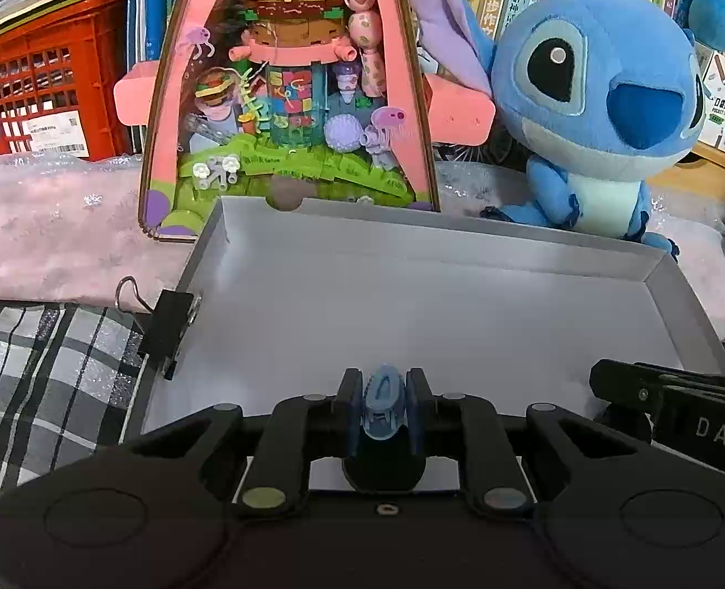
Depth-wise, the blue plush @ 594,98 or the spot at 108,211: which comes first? the blue plush @ 594,98
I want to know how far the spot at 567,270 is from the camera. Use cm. roughly 24.3 centimetres
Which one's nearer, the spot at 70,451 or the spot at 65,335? the spot at 70,451
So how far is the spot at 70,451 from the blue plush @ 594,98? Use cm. roughly 29.4 centimetres
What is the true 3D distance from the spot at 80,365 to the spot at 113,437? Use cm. roughly 4.0 centimetres
